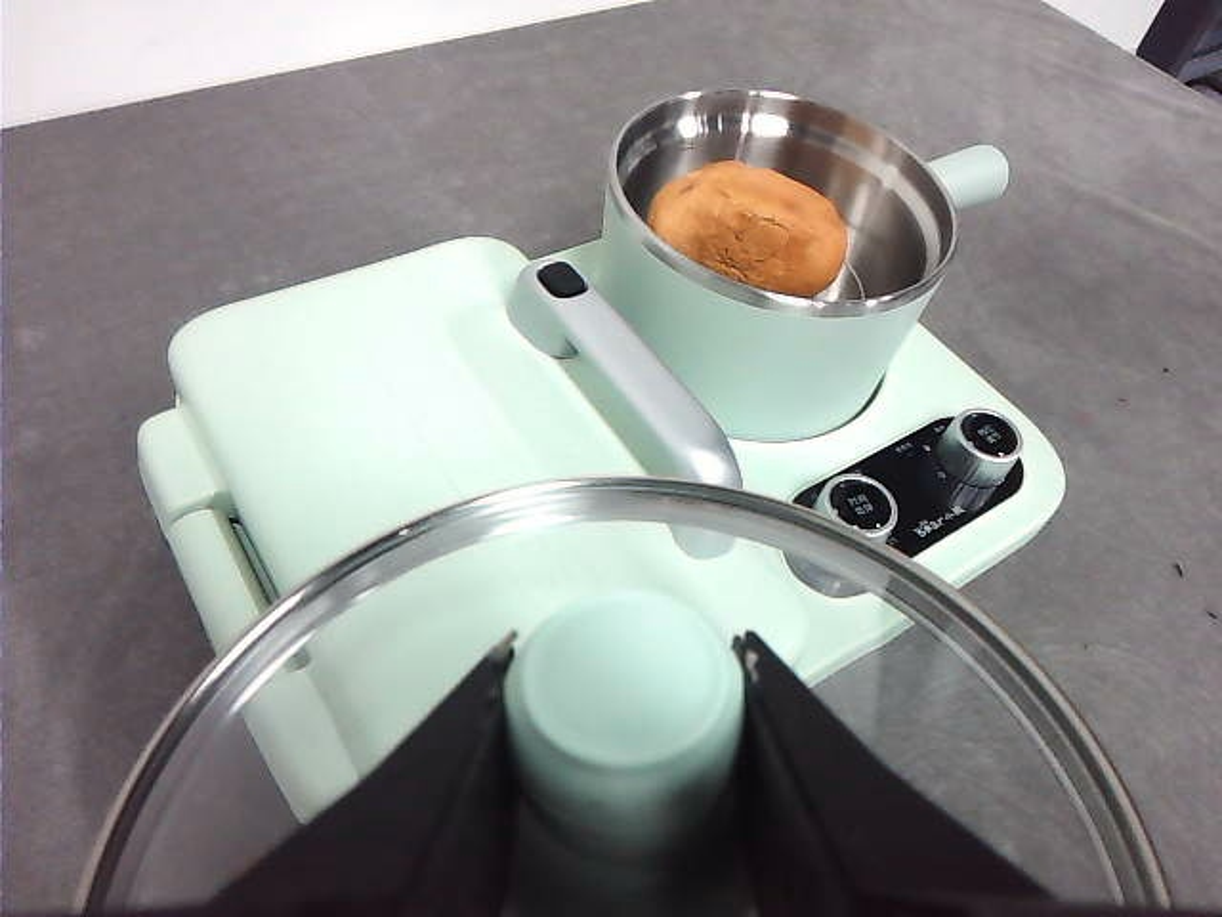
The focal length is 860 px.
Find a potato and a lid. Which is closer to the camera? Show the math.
Potato: at (749, 224), depth ≈ 38.0 cm
Lid: at (632, 767), depth ≈ 9.6 cm
Comparison: 9.6 < 38.0
Answer: lid
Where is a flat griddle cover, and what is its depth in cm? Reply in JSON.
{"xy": [382, 394], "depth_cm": 35.1}
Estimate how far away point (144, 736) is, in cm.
34.1
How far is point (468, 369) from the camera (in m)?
0.365
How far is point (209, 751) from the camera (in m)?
0.146
